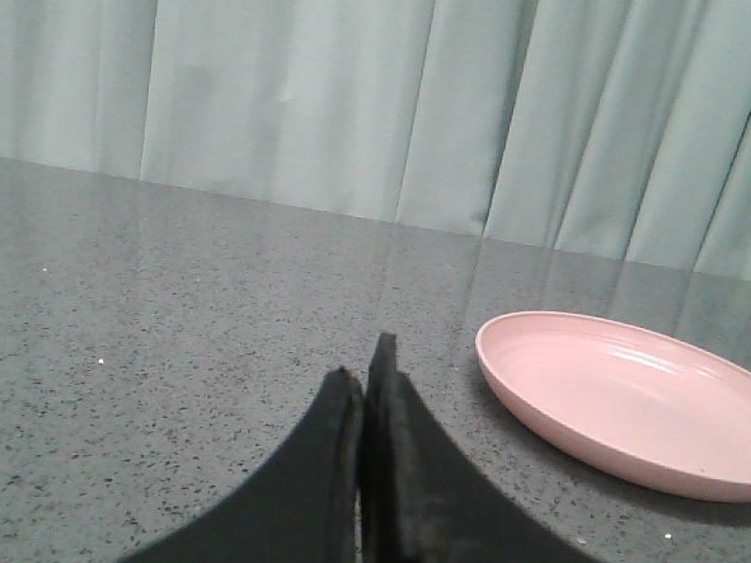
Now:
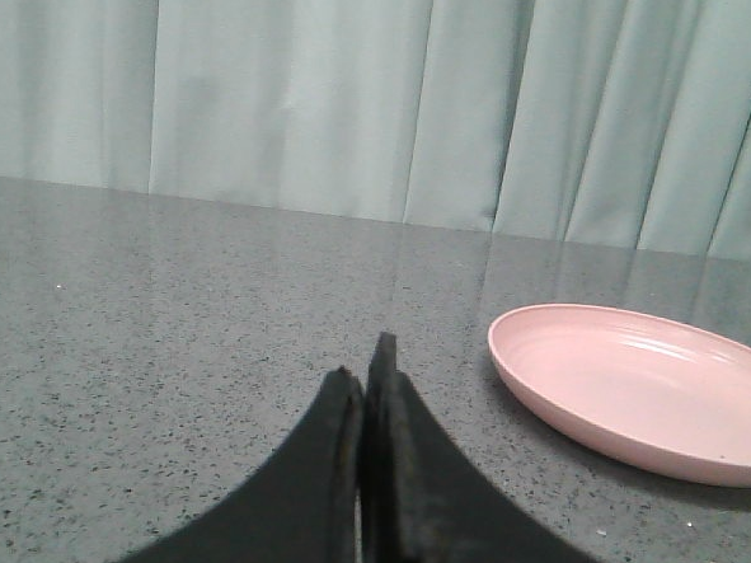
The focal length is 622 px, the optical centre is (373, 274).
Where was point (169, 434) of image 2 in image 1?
[152, 424]
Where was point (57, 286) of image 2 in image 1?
[43, 269]
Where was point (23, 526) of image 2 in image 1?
[0, 512]
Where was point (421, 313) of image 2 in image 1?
[409, 313]
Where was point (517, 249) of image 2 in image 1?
[507, 254]
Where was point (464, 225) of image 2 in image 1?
[455, 228]
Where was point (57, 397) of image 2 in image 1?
[39, 381]
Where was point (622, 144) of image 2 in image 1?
[615, 155]
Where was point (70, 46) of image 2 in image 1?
[67, 27]
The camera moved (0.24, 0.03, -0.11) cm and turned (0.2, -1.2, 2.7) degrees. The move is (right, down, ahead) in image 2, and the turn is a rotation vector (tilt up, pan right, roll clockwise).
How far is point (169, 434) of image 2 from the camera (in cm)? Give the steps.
Match in image 1: (152, 424)
Lens distortion: small
With the camera's turn undone = (152, 424) rotated by (-0.2, 1.2, -2.7) degrees = (174, 435)
Parallax in x = 174 - 169 = 5 px, too small to triangulate
Depth: about 29.6 cm
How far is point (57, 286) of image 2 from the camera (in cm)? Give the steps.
Match in image 1: (43, 269)
Lens distortion: small
With the camera's turn undone = (43, 269) rotated by (-0.2, 1.2, -2.7) degrees = (60, 286)
Parallax in x = 60 - 57 = 3 px, too small to triangulate
Depth: about 45.5 cm
